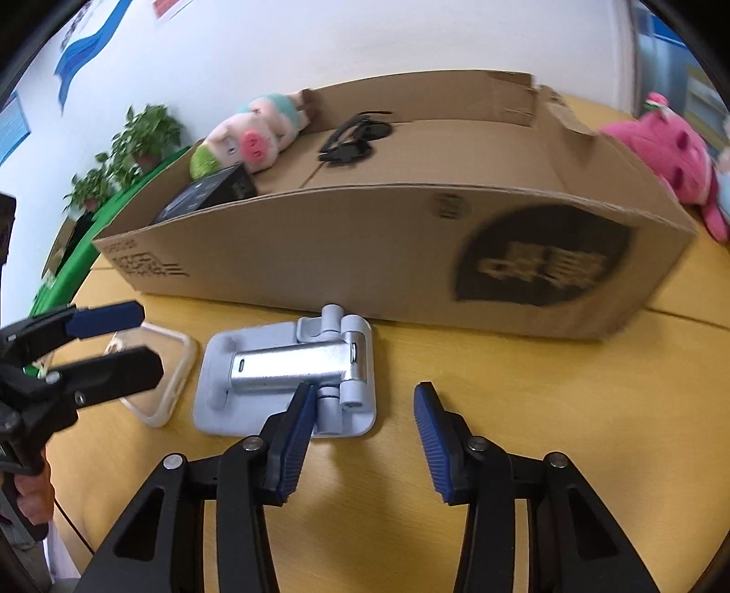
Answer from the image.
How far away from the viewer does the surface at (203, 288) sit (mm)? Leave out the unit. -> 178
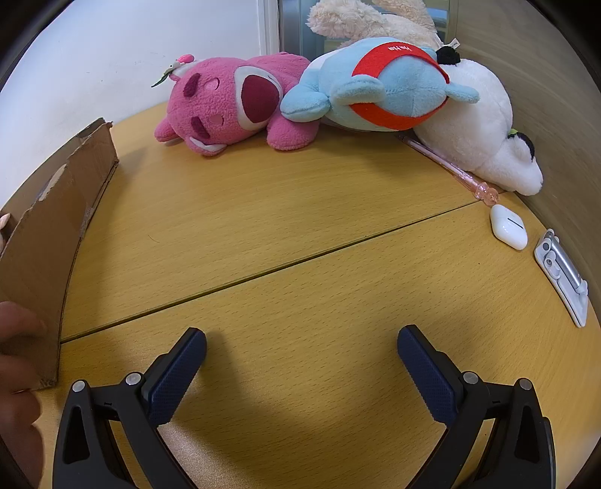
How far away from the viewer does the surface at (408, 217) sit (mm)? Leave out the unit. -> 166
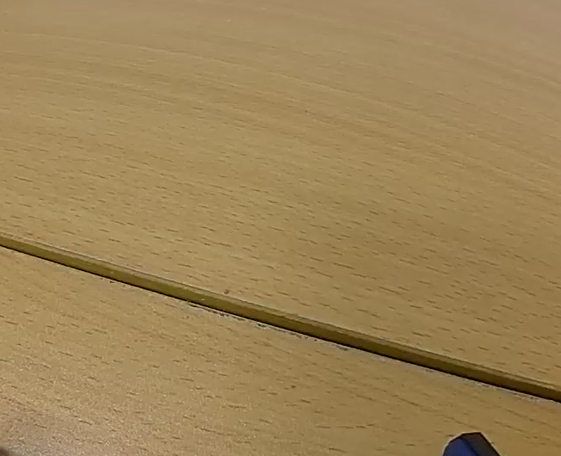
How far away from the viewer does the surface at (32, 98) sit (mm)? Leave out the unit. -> 190
